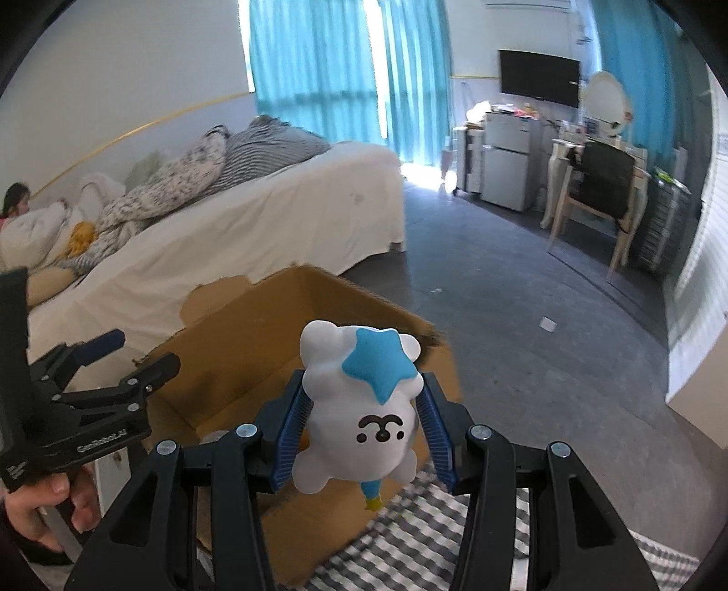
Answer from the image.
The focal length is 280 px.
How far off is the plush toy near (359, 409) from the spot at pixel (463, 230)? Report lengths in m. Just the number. 1.902
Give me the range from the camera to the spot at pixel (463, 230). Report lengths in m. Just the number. 1.776
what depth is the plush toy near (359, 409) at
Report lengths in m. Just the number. 0.085
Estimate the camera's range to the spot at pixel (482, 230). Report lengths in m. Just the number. 1.750
